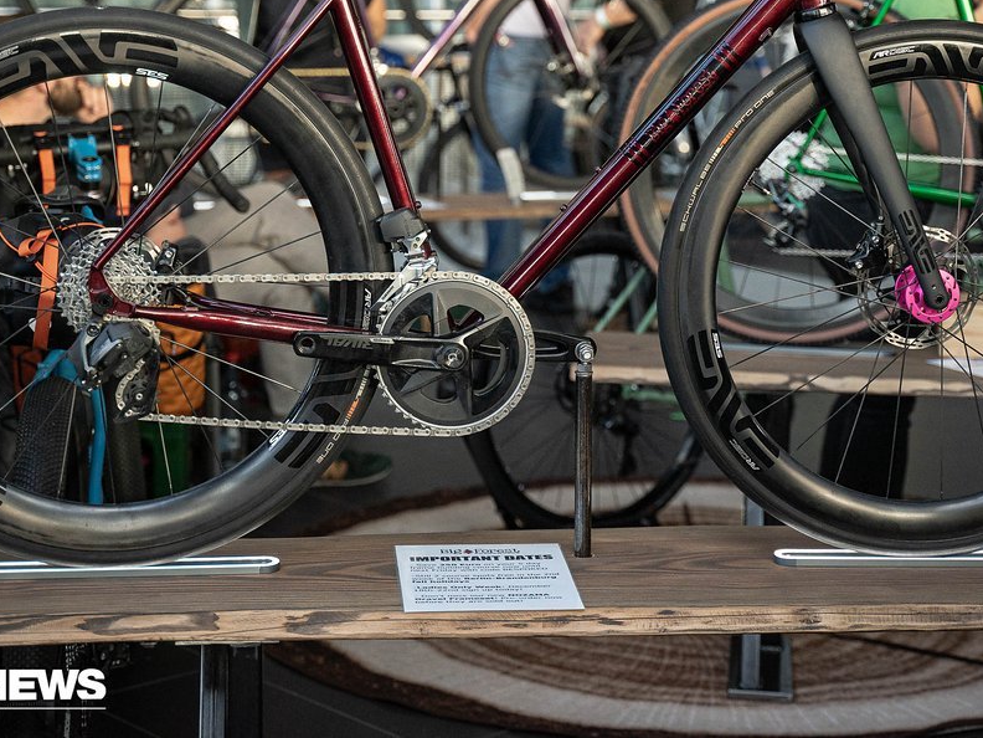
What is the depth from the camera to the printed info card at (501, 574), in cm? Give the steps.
Opposite edges: (398, 578), (572, 577)
Actual span across the line of sight ≈ 21.4 cm
Span in pixels = √((572 − 398)² + (578 − 577)²) = 174 px
Focal length ≈ 1420 px
Distance from the camera = focal length × actual span / span in pixels = 1420 × 21.4 / 174 = 174.6 cm
